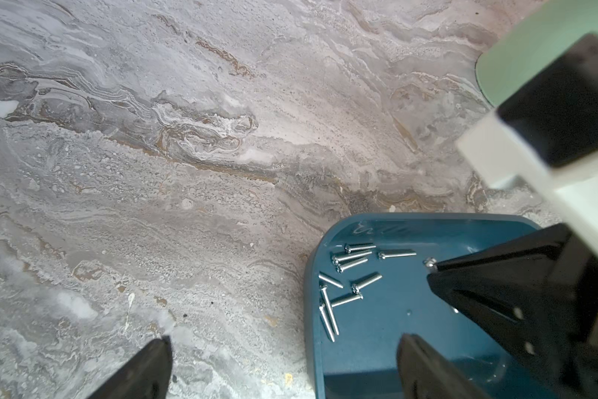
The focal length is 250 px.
From the wrist camera view, how far is the long screw @ <332, 316> from the fingertips? Answer: 6in.
